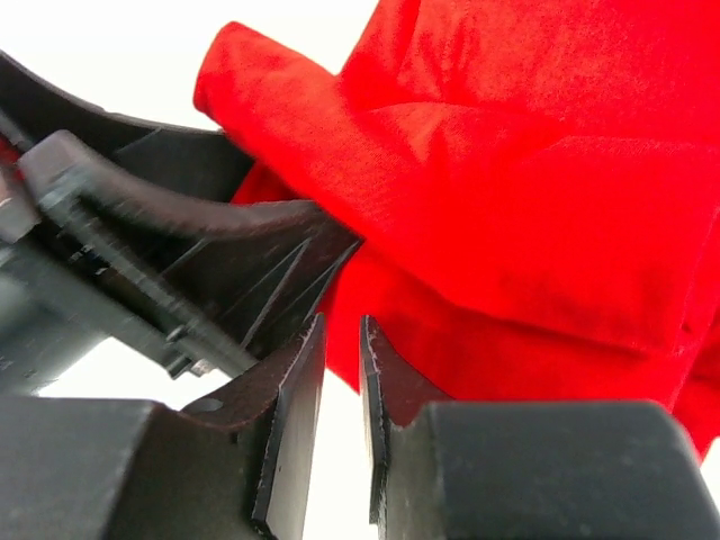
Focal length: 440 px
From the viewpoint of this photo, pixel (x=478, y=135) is 0.140 m away.
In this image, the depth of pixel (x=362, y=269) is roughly 0.177 m.
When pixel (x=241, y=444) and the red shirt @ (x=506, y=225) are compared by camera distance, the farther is the red shirt @ (x=506, y=225).
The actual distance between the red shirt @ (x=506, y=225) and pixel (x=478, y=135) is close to 0.031 m.
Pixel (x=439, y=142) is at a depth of 0.143 m.
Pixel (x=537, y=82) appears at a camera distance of 0.156 m.
